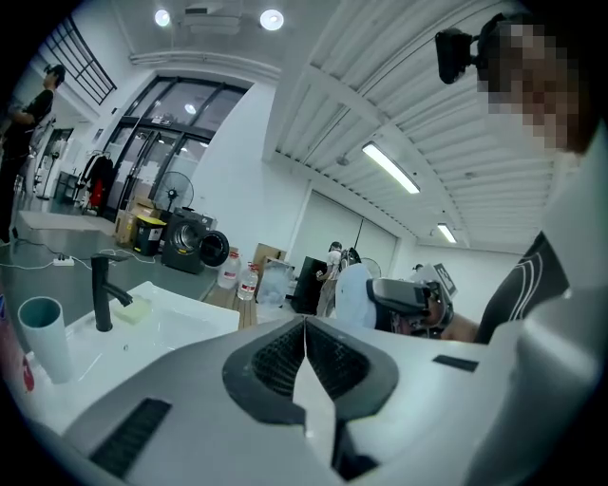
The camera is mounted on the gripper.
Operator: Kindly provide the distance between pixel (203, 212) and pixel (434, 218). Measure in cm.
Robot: About 591.6cm.
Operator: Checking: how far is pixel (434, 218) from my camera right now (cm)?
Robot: About 321.9cm.
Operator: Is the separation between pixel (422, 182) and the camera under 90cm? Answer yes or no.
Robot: No.
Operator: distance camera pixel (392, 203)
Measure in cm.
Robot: About 353.8cm.
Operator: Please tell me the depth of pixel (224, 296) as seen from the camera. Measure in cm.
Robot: About 200.2cm.
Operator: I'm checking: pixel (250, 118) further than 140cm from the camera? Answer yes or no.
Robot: Yes.
